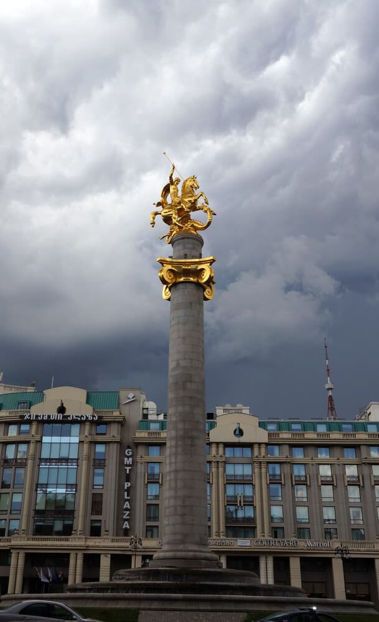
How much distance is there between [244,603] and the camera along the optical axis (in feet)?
106

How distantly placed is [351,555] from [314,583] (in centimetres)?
638

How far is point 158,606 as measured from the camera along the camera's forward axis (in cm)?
3172

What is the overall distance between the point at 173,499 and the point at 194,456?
2.97 m

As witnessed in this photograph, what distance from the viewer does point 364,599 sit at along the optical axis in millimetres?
77062

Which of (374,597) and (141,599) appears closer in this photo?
(141,599)

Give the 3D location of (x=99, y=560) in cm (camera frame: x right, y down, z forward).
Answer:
(-1109, 3092, 7669)

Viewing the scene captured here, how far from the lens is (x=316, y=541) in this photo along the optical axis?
3034 inches

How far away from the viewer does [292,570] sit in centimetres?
7619

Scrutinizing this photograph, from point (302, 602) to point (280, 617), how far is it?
38.1ft

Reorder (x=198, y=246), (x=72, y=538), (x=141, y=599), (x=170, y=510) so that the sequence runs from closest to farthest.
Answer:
(x=141, y=599) < (x=170, y=510) < (x=198, y=246) < (x=72, y=538)

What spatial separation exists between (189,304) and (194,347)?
3158 millimetres

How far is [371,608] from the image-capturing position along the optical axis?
118 ft

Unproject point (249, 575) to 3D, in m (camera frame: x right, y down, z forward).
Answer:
(3.71, 16.41, 38.50)

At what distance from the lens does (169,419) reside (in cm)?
4138

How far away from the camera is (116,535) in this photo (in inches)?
3140

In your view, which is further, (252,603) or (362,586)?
(362,586)

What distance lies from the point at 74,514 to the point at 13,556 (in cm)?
871

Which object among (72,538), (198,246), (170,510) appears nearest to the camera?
(170,510)

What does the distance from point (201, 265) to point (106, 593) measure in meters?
22.3

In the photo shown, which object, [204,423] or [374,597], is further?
[374,597]

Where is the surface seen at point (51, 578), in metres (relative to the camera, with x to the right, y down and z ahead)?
(-15.82, 30.67, 70.94)

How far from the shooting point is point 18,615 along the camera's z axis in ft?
67.2
